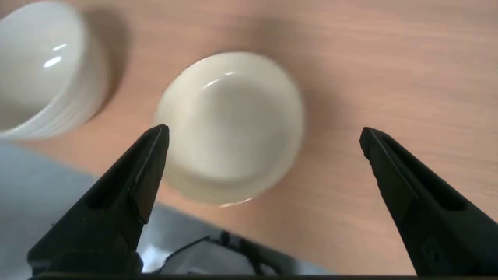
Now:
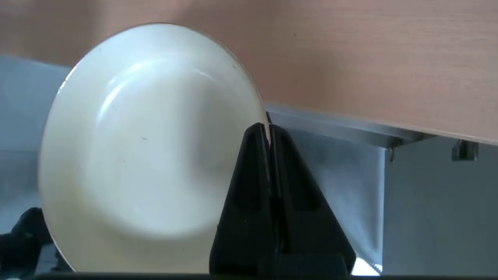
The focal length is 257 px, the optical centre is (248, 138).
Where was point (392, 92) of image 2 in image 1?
[395, 263]
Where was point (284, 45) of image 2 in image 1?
[277, 181]
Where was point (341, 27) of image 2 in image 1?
[340, 175]
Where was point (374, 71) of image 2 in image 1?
[375, 234]
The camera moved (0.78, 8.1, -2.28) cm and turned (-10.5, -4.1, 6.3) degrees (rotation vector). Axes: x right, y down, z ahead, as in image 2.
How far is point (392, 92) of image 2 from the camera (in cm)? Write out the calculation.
Match in image 1: (395, 263)
Lens distortion: small
Corrected for the turn = (395, 263) rotated by (10.5, 4.1, -6.3) degrees = (420, 196)
Parallax in y = 196 - 92 = 104 px
Pixels from centre = 196 - 138 = 58 px
Depth = (focal length * move down - pixels from centre * move ahead) / parallax = (257 * 8.1 - 58 * (-2.28)) / 104 = (2081.7 - (-132.24)) / 104 = 2213.94 / 104 = 21.3 cm
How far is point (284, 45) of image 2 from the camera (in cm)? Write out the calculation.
Match in image 1: (277, 181)
Lens distortion: small
Corrected for the turn = (277, 181) rotated by (10.5, 4.1, -6.3) degrees = (297, 129)
Parallax in y = 129 - 45 = 84 px
Pixels from centre = 129 - 138 = -9 px
Depth = (focal length * move down - pixels from centre * move ahead) / parallax = (257 * 8.1 - (-9) * (-2.28)) / 84 = (2081.7 - 20.52) / 84 = 2061.18 / 84 = 24.5 cm
